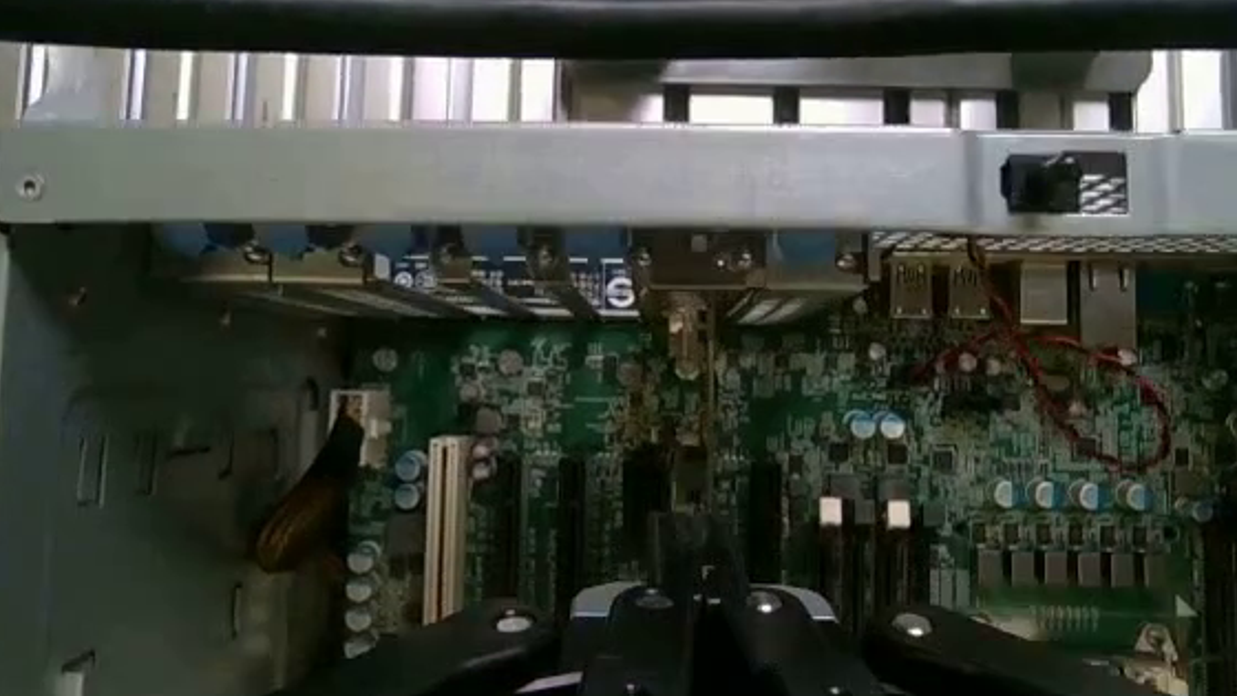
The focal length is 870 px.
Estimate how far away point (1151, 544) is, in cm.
27.4
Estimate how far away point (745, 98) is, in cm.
31.3
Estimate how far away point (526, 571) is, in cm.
28.0
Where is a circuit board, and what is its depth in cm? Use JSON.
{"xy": [880, 458], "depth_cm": 28.0}
